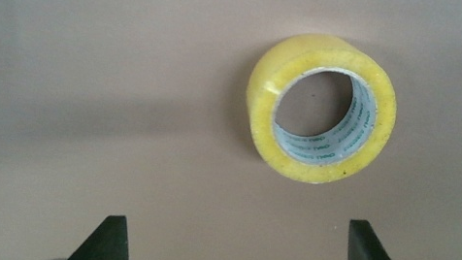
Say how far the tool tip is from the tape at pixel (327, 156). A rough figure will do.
0.15 m

